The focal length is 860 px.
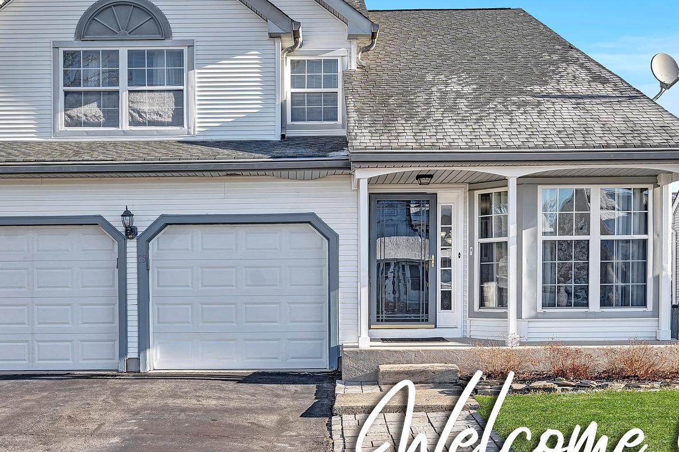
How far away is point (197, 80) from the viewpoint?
46.1 feet

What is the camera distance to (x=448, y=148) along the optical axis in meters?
12.4

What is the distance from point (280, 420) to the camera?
9.99 metres

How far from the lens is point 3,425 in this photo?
969 centimetres

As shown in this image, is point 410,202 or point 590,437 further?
point 410,202

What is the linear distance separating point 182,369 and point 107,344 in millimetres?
1238

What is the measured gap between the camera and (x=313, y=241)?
1352 centimetres

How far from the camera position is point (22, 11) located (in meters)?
14.0

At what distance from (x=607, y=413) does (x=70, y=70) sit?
32.2 feet

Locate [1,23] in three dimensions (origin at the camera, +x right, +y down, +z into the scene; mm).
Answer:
(-5550, -3327, 13959)

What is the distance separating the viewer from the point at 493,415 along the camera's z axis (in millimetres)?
8063

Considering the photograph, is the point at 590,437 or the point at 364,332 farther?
the point at 364,332

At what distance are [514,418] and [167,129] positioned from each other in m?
7.61

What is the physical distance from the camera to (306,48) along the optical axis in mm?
14600

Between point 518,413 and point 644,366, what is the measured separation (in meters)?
3.16

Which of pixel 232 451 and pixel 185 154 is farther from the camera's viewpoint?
pixel 185 154

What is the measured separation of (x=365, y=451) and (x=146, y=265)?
637 centimetres

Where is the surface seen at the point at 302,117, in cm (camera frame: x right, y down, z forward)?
(-62, -185, 1458)

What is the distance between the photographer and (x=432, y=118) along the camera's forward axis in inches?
525

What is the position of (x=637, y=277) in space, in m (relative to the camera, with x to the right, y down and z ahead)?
(4.59, 0.78, 13.38)

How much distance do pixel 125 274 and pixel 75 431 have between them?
4.31m
